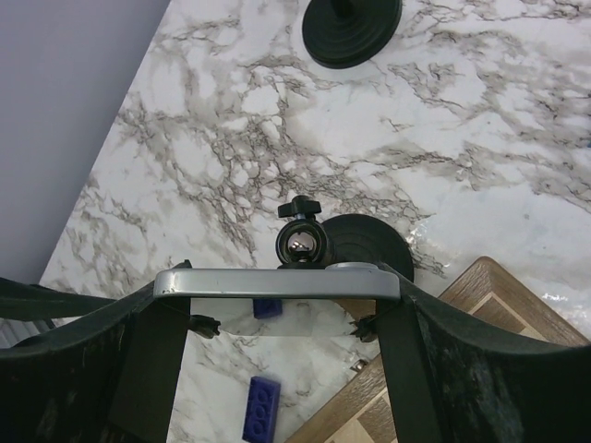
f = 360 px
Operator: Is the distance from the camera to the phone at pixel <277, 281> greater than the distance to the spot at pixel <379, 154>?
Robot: No.
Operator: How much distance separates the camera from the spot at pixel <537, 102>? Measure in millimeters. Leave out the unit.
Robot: 305
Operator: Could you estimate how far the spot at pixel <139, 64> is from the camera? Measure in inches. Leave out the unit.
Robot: 24.4
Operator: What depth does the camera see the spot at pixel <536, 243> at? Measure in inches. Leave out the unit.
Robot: 11.4
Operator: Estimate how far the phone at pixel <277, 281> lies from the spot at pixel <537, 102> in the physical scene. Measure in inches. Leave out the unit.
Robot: 12.5
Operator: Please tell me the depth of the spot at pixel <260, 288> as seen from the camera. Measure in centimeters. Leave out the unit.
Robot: 9.8
